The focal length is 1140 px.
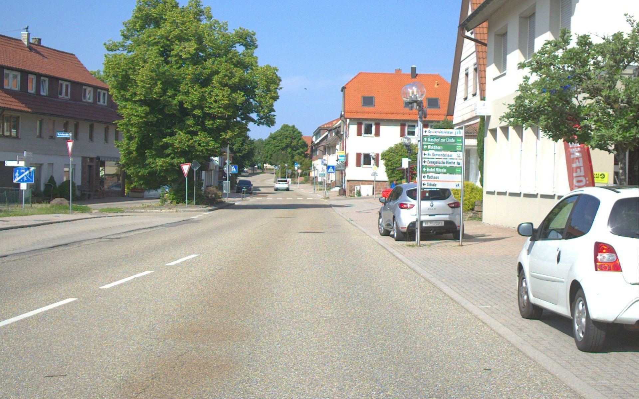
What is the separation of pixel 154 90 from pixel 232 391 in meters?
51.9

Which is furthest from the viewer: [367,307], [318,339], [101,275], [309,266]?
[309,266]

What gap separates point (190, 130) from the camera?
6164cm

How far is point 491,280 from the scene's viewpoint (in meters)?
17.9

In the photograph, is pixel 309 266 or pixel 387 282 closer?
pixel 387 282

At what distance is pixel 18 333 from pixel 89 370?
2.42m

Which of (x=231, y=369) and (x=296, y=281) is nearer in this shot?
(x=231, y=369)

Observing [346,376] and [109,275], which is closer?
[346,376]

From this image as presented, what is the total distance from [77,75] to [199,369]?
71422 millimetres

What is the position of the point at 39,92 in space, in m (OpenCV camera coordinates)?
(-17.33, -6.37, 71.09)

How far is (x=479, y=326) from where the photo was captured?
480 inches

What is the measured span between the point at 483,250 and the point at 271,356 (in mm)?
15452

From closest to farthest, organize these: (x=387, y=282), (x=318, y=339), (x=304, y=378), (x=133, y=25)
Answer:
(x=304, y=378)
(x=318, y=339)
(x=387, y=282)
(x=133, y=25)

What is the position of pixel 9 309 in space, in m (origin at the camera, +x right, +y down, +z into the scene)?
(-3.75, 1.38, 13.86)

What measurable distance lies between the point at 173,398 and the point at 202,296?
7.12 meters

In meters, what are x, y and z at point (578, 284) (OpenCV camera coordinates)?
(2.38, 0.81, 10.43)

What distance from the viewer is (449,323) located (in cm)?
1260

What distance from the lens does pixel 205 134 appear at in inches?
2460

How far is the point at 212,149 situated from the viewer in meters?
61.4

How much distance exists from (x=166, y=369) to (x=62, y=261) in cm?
1368

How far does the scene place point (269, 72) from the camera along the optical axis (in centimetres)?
6345

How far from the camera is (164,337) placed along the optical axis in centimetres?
1137

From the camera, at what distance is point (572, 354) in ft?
33.4
